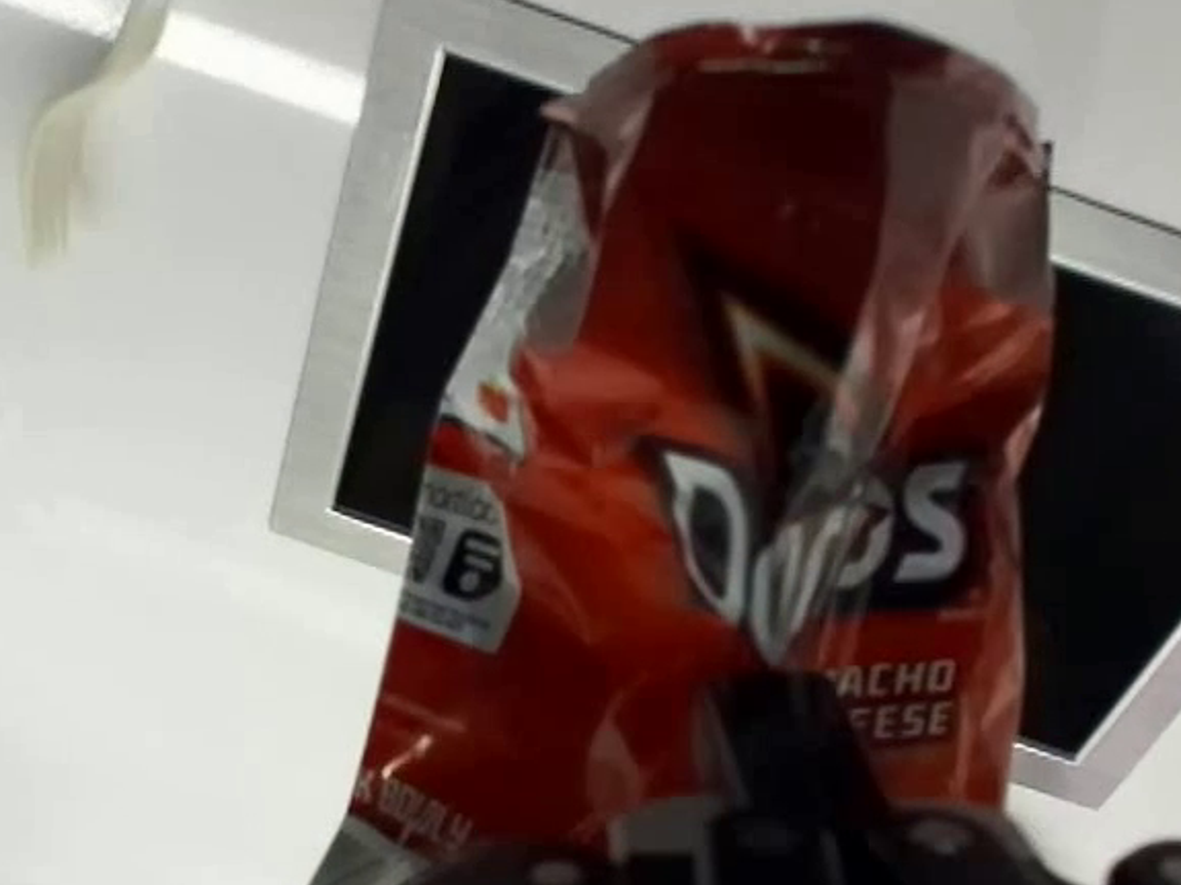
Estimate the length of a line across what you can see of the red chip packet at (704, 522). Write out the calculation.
Real size: about 7.3 cm
Edge pixels: (432, 442), (1019, 615)
Size in the image = sqrt((1019 - 432)^2 + (615 - 442)^2) = 612 px
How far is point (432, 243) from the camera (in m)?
0.415
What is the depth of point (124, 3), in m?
0.390
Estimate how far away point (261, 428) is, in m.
0.467
